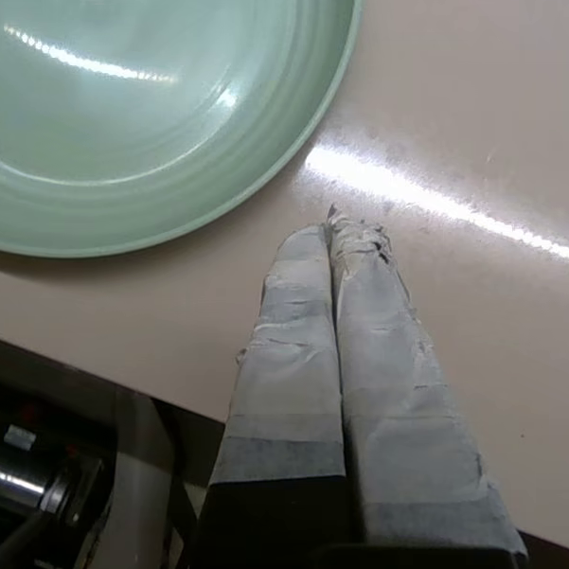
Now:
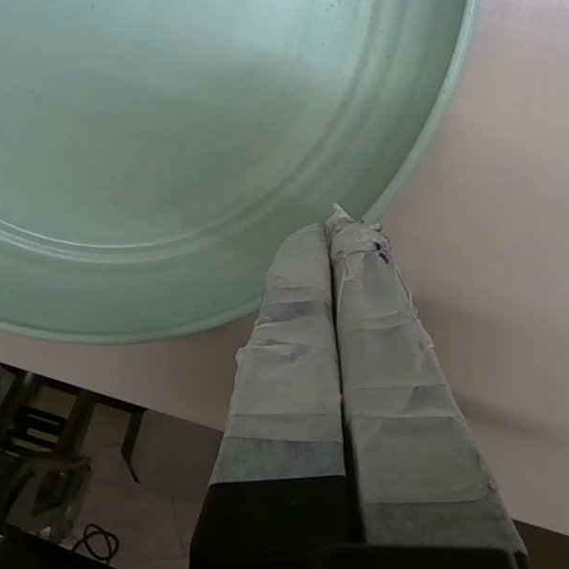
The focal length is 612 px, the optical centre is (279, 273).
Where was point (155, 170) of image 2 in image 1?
[125, 150]
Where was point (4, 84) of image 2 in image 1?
[18, 80]
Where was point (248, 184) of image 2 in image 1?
[197, 161]
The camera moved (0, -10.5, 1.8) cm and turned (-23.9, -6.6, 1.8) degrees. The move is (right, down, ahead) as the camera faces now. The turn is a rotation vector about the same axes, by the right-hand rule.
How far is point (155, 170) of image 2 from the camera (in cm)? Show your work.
Match in image 1: (125, 150)
Lens distortion: small
Corrected for the turn = (125, 150) rotated by (23.9, 6.6, -1.8) degrees = (168, -147)
Parallax in y = -147 − 170 = -317 px
Pixels from centre = -147 − 273 = -420 px
Depth = (focal length × move down − pixels from centre × move ahead) / parallax = (612 × (-10.5) − (-420) × 1.8) / (-317) = (-6426 − (-756)) / (-317) = -5670 / (-317) = 17.9 cm
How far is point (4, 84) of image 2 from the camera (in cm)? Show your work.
Match in image 1: (18, 80)
Lens distortion: small
Corrected for the turn = (18, 80) rotated by (23.9, 6.6, -1.8) degrees = (32, -236)
Parallax in y = -236 − 84 = -320 px
Pixels from centre = -236 − 273 = -509 px
Depth = (focal length × move down − pixels from centre × move ahead) / parallax = (612 × (-10.5) − (-509) × 1.8) / (-320) = (-6426 − (-916.2)) / (-320) = -5509.8 / (-320) = 17.2 cm
